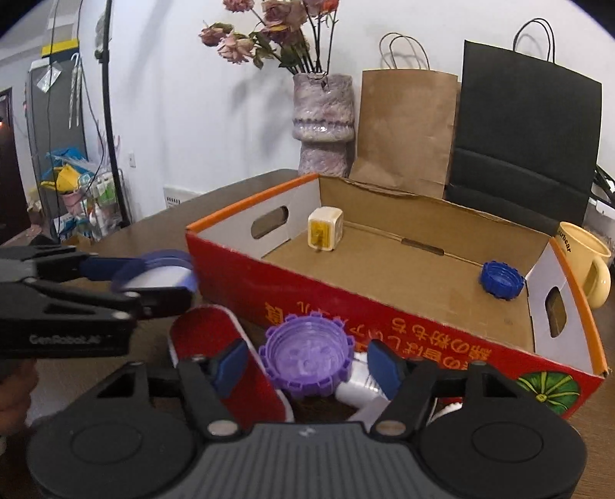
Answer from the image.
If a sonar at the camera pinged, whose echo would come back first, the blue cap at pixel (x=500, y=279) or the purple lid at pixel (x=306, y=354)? The purple lid
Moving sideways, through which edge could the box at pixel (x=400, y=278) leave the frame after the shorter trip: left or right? Right
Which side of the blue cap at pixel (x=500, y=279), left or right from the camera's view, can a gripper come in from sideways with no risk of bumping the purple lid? Right
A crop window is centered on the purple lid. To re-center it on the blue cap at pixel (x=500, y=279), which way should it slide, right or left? Right
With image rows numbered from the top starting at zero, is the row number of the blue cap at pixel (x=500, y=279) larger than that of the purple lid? No
